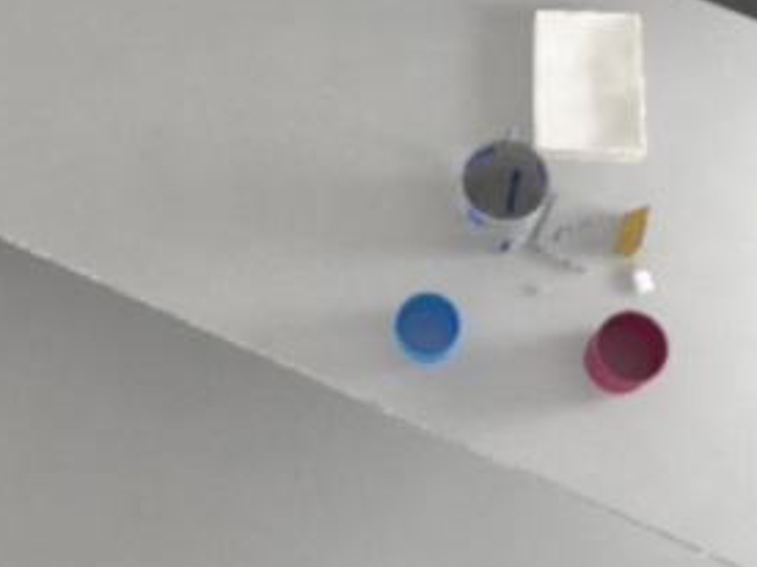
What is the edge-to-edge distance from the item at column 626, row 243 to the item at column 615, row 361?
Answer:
8.6 cm
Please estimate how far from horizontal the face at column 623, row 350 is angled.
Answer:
0 deg
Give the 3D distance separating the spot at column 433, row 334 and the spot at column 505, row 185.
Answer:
20.8 cm
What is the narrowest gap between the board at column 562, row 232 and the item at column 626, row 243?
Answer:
1.2 cm
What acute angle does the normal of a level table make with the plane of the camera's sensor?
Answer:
74 deg
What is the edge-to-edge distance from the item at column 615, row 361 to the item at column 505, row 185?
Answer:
13.4 cm
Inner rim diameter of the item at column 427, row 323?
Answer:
7.2 cm
